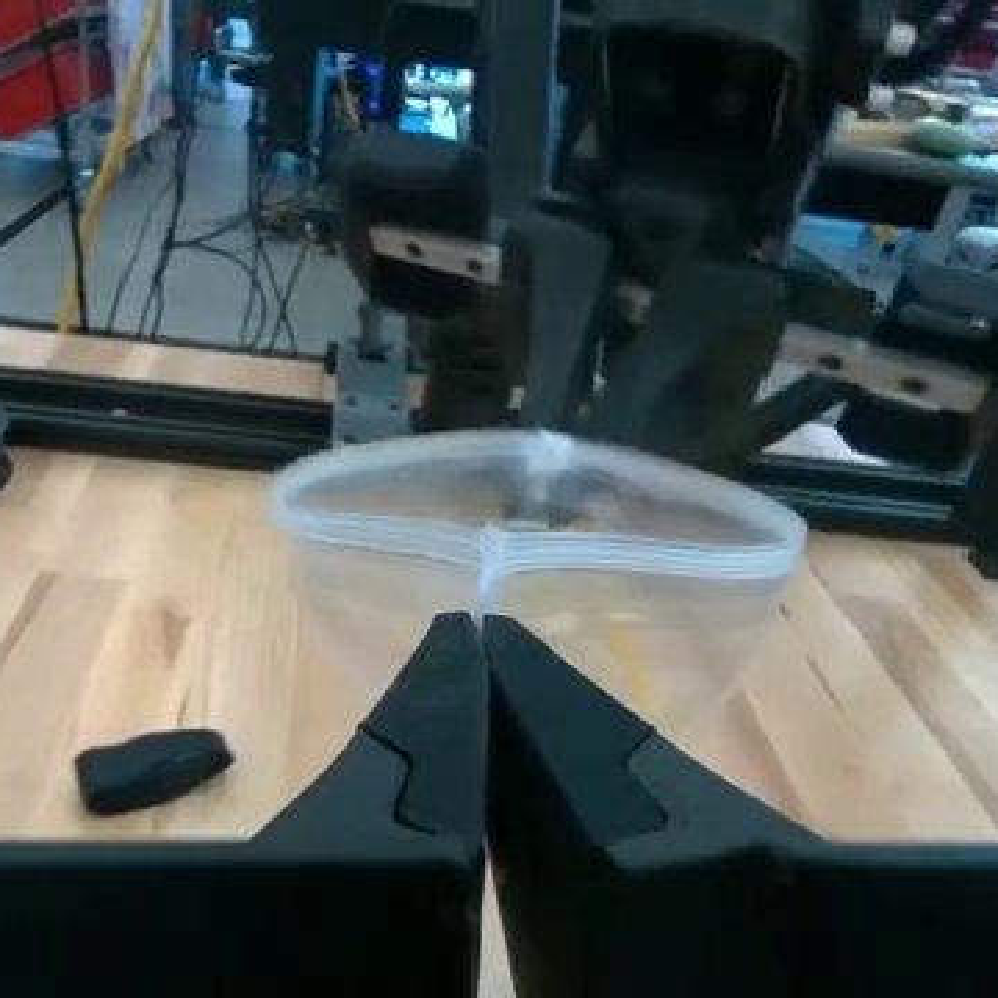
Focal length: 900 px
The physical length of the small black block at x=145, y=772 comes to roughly 5.4 centimetres.
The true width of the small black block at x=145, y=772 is 2.5 centimetres.
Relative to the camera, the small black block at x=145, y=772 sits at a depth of 33.3 centimetres.
